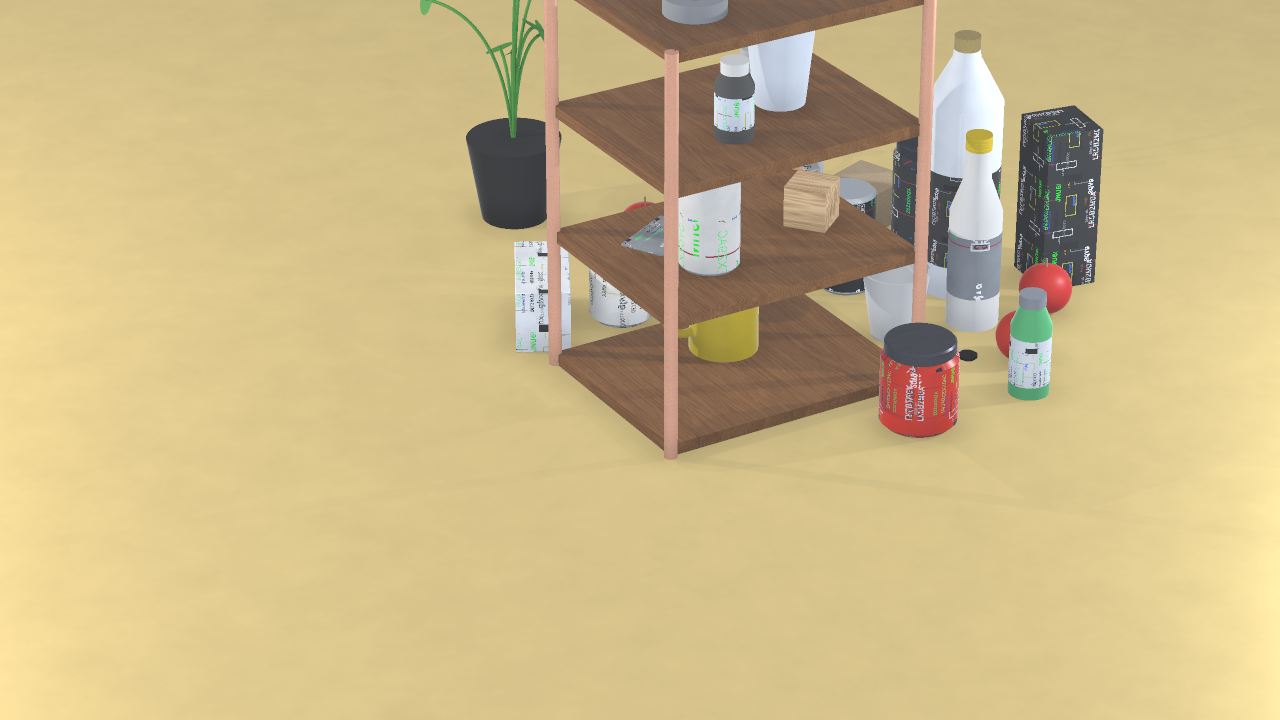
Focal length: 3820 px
> Depth of the jar at (919, 380) from the viewer (metres)? Roughly is fine.
roughly 4.0 m
> How far is the box at (1059, 192) from where the picture was taken (metres)? Roughly is fine.
roughly 4.3 m
> What is the distance between the camera and the block at (811, 201) (metres)? Roughly is fine.
roughly 4.1 m
